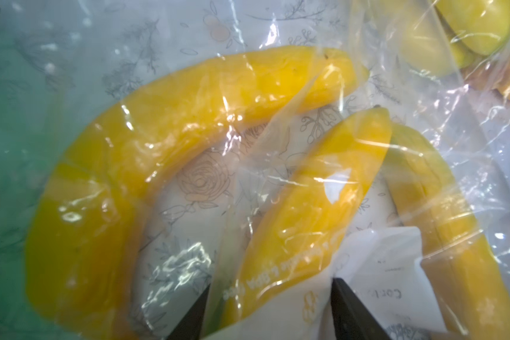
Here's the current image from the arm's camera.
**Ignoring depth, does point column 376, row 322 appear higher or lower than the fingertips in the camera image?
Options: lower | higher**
lower

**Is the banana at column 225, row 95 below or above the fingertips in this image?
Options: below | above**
above

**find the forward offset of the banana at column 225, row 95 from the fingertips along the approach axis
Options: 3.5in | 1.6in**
1.6in

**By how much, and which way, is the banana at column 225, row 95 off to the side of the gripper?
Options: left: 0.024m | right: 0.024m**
left: 0.024m

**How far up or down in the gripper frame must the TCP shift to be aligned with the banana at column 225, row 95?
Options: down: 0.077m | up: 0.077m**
up: 0.077m

